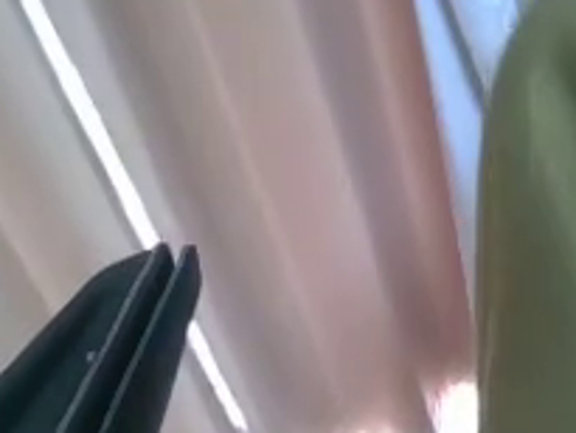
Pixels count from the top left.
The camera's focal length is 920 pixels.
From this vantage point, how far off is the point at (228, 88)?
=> Roughly 32.2in.
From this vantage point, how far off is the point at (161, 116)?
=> Roughly 31.9in.
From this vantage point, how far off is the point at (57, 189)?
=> Roughly 32.5in.
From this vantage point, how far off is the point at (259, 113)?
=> Roughly 32.8in.
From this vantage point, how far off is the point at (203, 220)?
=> Roughly 34.6in.
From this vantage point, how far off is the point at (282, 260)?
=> Roughly 36.8in.
